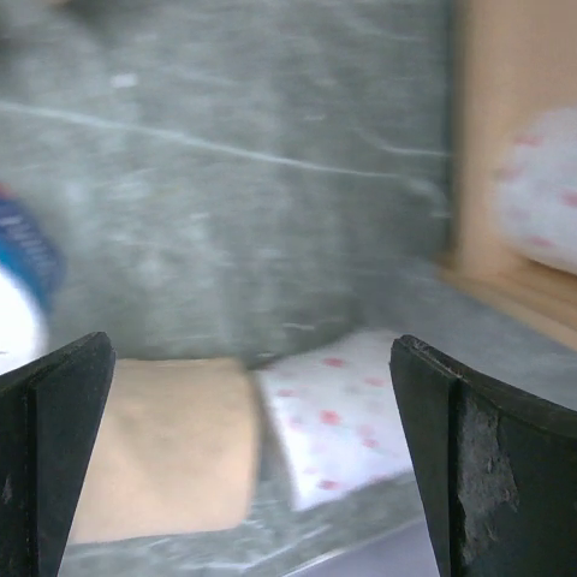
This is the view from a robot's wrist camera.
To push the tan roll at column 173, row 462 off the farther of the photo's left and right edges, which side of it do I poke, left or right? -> Left
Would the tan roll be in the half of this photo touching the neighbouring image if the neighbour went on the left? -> Yes
